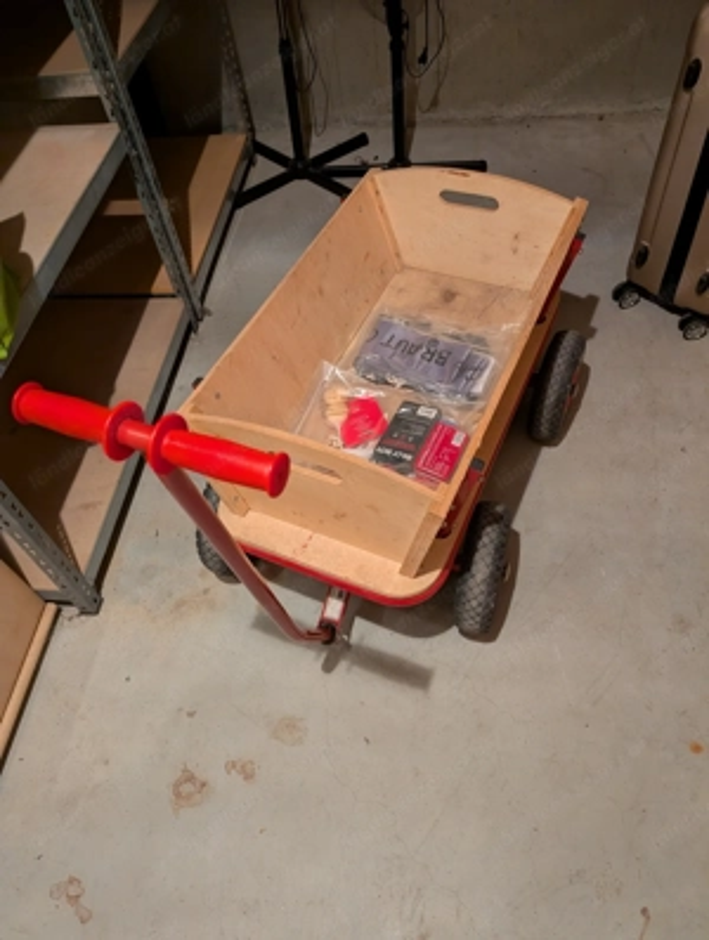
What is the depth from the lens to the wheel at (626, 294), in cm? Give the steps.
Opposite edges: (618, 284), (634, 306)
Physical span across the view ≈ 7.9 cm
Span in the image = sqrt((634 - 618)^2 + (306 - 284)^2) = 27 px
Focal length ≈ 650 px
Distance = focal length * physical span / span in the image = 650 * 7.9 / 27 = 190.2 cm
